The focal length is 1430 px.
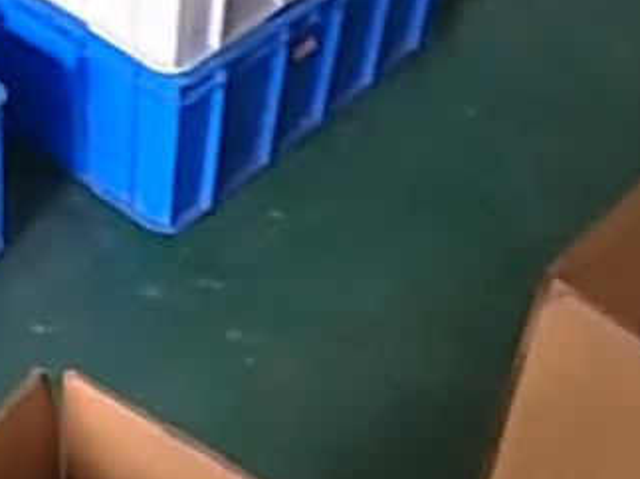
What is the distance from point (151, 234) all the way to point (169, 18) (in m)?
0.311

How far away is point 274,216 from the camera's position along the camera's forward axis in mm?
1724

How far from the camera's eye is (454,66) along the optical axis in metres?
2.033

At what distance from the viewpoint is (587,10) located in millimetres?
2178

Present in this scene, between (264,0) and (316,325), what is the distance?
0.386 m

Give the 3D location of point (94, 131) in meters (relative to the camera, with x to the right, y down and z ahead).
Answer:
(-0.258, -0.123, 1.615)

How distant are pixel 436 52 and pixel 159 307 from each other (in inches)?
25.93

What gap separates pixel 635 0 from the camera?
220.7 cm

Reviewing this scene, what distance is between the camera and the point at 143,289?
5.286 ft

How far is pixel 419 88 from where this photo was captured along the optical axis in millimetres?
1980

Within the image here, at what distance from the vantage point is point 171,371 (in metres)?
1.586

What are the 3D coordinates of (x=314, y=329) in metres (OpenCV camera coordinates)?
(-0.008, 0.104, 1.682)

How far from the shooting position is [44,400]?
1.024m

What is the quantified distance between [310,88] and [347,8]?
0.110 metres

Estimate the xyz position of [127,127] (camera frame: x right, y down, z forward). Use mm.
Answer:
(-213, -124, 1570)

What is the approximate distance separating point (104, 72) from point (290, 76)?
0.279 metres

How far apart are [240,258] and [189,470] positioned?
72.3 cm

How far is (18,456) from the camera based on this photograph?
1054mm
